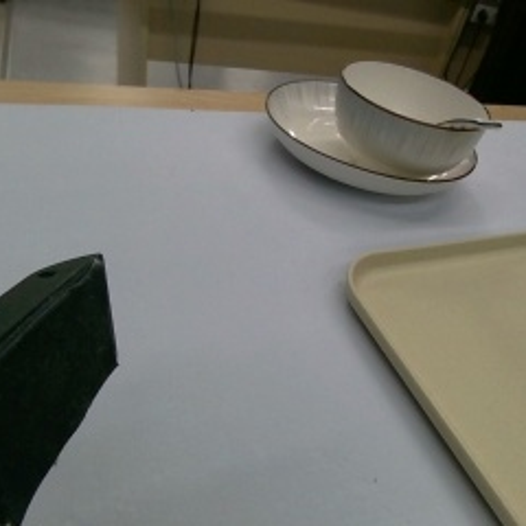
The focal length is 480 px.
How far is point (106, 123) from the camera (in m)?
0.368
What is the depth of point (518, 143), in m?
0.544
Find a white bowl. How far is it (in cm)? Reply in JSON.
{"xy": [426, 99], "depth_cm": 39.4}
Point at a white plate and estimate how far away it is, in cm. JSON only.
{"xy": [299, 101], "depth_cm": 43.0}
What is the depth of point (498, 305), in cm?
29.0
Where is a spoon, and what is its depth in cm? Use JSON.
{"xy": [463, 123], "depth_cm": 31.4}
